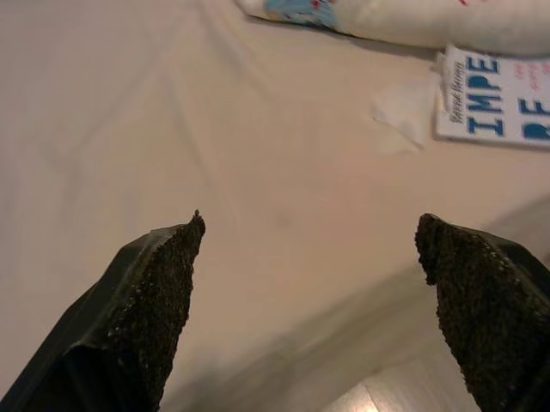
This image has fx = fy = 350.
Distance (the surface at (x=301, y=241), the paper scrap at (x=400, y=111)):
9.0 inches
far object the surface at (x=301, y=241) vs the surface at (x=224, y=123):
The surface at (x=224, y=123)
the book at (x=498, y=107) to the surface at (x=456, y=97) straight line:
2.0 inches
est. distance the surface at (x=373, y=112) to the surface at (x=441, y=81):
3.9 inches
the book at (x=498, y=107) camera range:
17.3 inches
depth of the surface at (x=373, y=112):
18.8 inches
